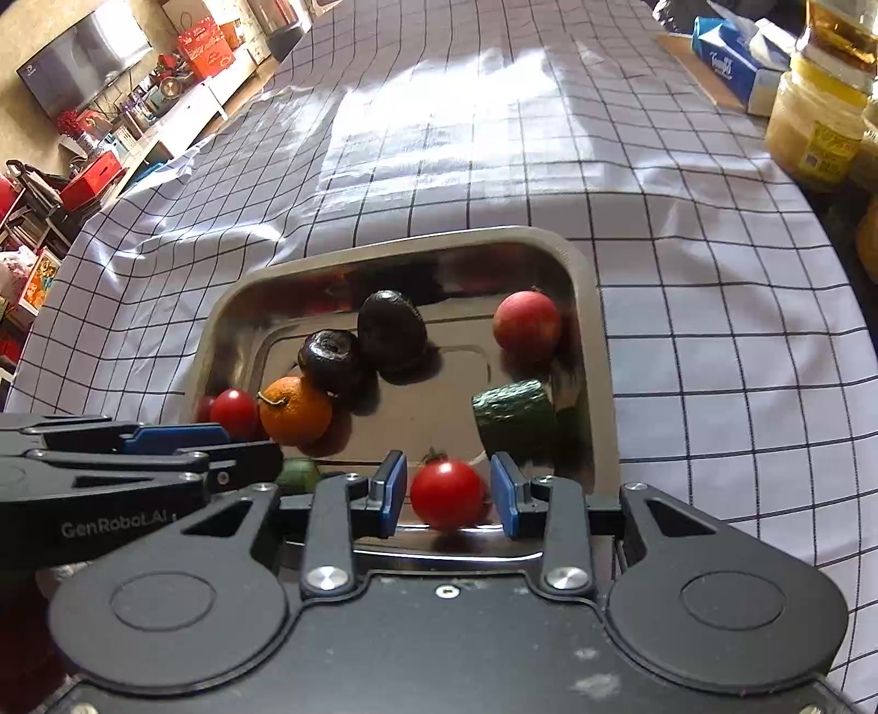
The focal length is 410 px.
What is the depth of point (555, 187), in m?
0.256
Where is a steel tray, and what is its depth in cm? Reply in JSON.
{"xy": [455, 276], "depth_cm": 23.6}
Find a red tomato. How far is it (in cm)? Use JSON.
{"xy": [233, 410], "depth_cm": 22.1}
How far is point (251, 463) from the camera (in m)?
0.152
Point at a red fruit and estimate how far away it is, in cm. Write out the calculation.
Position in the image: (525, 318)
Endpoints: (499, 306), (557, 342)
Apparent size = √((557 - 499)² + (342 - 306)²) = 68 px
Physical size ≈ 3.4 cm
Depth = focal length · physical size / apparent size = 410 · 3.4 / 68 = 20.5 cm
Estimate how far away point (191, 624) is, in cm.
3.9
